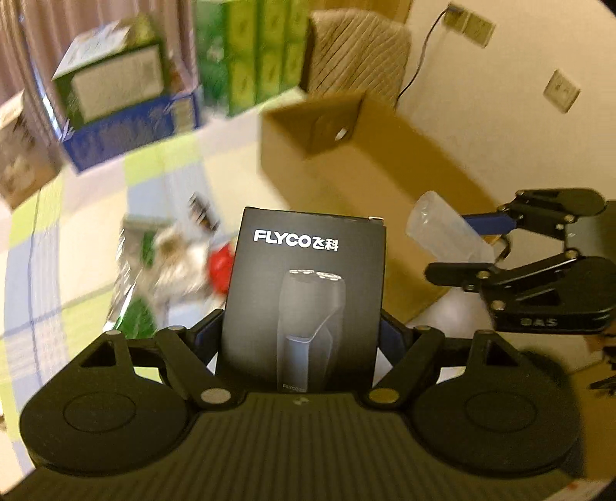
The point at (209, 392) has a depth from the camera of 6.1 cm.
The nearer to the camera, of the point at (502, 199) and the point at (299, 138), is the point at (299, 138).
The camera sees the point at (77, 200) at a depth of 40.2 cm.
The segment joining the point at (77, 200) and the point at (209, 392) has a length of 52.5 cm.
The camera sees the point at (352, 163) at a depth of 52.2 cm.
